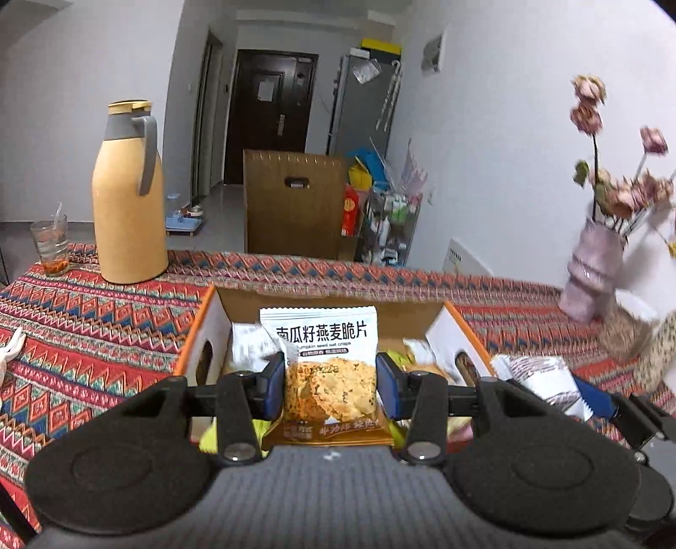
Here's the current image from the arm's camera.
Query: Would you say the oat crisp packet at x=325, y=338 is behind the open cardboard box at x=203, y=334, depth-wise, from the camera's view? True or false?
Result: false
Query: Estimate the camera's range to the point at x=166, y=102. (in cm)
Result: 203.3 centimetres
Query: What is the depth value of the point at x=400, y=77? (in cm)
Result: 247.5 centimetres
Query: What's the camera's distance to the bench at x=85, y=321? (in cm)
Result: 36.1 centimetres
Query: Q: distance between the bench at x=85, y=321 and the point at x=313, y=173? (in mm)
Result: 941 millimetres
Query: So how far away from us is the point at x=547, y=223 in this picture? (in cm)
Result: 89.6 centimetres
